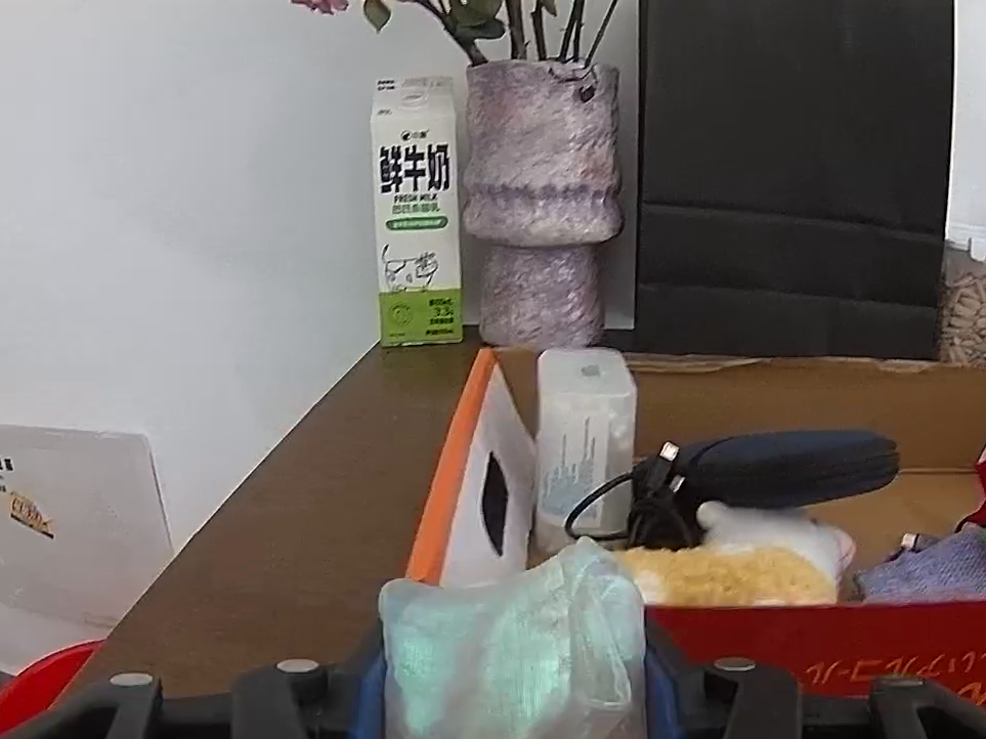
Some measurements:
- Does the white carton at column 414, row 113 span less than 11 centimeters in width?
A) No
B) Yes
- B)
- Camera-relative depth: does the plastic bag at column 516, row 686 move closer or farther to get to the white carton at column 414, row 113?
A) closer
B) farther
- B)
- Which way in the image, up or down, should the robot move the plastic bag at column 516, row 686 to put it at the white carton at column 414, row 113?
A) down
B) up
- B)
